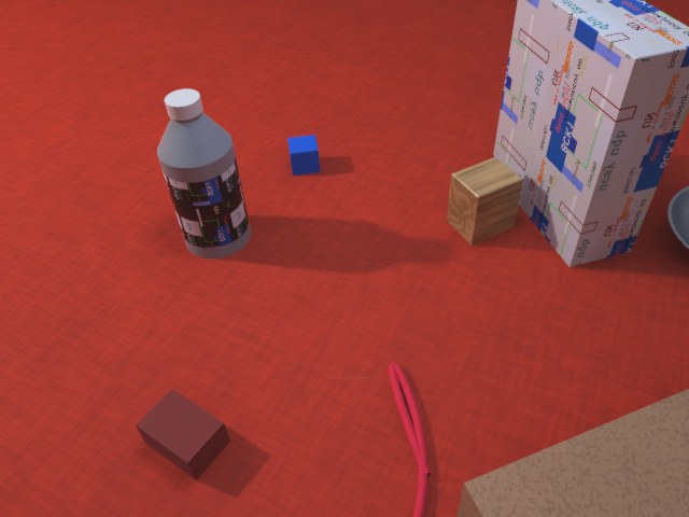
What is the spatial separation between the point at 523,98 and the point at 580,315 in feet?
0.697

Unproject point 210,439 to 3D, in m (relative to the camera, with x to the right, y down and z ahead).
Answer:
(-0.096, 0.131, 0.429)

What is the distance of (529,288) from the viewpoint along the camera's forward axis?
0.551 metres

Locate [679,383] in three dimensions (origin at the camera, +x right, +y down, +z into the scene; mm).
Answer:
(266, 99, 472)

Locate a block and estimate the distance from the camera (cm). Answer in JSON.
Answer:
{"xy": [183, 433], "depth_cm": 43.1}

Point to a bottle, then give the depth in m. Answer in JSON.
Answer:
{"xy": [202, 179], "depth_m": 0.529}

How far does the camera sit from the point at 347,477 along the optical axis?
0.430 m

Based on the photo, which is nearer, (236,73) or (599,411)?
(599,411)

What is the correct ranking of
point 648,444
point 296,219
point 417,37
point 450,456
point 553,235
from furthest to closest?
point 417,37 → point 296,219 → point 553,235 → point 450,456 → point 648,444

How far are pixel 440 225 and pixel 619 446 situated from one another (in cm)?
29.3

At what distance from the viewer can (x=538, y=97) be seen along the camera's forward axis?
548 millimetres

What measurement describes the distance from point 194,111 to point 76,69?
51.0 centimetres

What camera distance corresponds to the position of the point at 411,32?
0.940 m

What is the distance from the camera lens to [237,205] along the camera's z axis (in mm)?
573

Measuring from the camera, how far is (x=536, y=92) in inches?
21.63

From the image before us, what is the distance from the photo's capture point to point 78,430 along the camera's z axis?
46.7 centimetres

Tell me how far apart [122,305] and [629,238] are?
0.481 metres

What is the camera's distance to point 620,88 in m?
0.440

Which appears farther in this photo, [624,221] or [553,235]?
[553,235]
